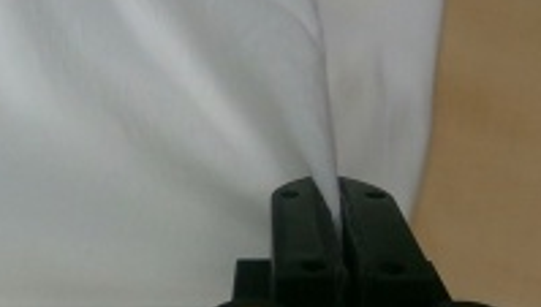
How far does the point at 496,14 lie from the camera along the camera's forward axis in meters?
0.26

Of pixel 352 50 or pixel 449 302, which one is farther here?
pixel 352 50

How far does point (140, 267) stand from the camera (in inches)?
6.35

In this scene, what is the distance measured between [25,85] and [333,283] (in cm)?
14.6

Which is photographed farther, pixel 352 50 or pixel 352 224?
pixel 352 50

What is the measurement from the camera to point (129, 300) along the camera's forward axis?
154mm

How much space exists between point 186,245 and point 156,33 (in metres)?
0.08

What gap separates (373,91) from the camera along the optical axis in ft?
0.68

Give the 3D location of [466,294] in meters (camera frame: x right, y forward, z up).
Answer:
(0.058, 0.173, -0.042)

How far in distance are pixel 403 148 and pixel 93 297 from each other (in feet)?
0.35

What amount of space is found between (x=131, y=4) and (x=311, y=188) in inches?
5.04

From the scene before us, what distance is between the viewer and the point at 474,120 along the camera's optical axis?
0.22 m

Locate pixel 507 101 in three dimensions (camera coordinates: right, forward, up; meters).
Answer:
(0.090, 0.227, 0.019)

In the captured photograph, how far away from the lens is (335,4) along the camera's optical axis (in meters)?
0.23

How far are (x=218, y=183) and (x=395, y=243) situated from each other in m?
0.10

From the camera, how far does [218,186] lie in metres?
0.18

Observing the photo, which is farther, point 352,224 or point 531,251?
point 531,251

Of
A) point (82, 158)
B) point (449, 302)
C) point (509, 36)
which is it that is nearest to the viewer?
point (449, 302)

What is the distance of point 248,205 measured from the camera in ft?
0.57

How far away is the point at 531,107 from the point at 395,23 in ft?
0.20

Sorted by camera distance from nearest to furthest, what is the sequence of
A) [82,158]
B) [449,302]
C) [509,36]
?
[449,302], [82,158], [509,36]

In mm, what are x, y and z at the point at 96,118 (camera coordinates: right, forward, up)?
(-54, 186, 11)

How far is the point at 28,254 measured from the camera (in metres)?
0.16
